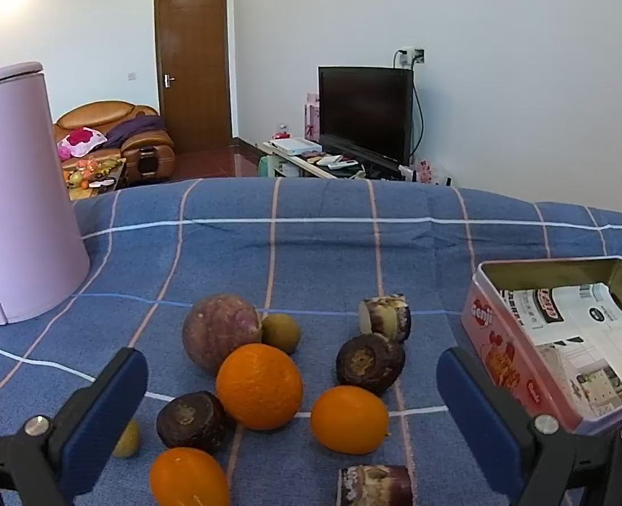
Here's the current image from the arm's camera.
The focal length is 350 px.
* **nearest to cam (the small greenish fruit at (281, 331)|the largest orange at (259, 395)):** the largest orange
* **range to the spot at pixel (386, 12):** 1497 millimeters
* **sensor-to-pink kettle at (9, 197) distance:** 198 millimeters
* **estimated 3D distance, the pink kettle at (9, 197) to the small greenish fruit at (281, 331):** 239 millimeters
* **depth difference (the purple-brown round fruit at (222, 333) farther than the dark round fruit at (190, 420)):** 39 millimeters
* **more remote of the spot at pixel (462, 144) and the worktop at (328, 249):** the spot at pixel (462, 144)
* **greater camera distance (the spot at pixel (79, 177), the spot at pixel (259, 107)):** the spot at pixel (259, 107)
